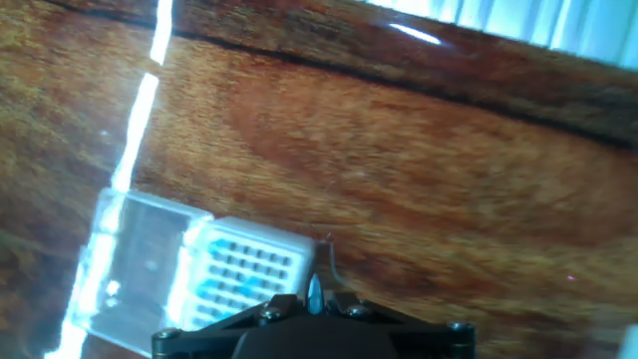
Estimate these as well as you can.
[request] Depth estimate for the spot at pixel [174, 90], please. Use cm.
[reply] 40.1
[request] dist the spot at pixel [158, 55] to the spot at pixel [52, 153] (cm)?
[reply] 13.2
[request] Tell me how far into the scene the spot at pixel [446, 291] sits, measured from the camera. Use cm.
[reply] 39.0
[request] What's the camera's distance to the spot at pixel [81, 165] (cm)?
[reply] 41.0
[request] Q: distance between the spot at pixel [446, 291] and the spot at pixel [509, 159] (cm)?
[reply] 12.6
[request] From the viewpoint of this shot, is the spot at pixel [52, 153] under 17 centimetres away?
[reply] Nope.
[request] what is distance of the spot at pixel [509, 159] to the camera
Use cm.
[reply] 38.2
